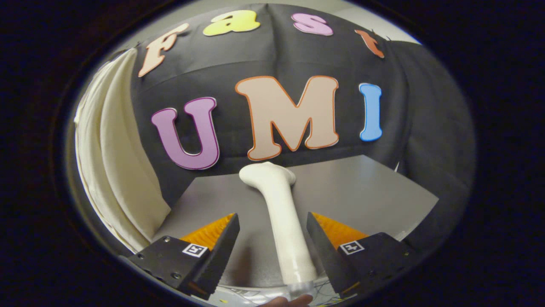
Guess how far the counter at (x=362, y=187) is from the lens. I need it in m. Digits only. 0.247
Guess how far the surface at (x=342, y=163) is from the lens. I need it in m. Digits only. 0.363
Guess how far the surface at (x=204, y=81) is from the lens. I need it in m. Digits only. 0.348
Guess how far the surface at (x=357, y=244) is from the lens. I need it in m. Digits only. 0.065
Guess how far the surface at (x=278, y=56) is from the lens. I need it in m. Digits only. 0.357
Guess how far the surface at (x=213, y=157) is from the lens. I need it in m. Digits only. 0.466
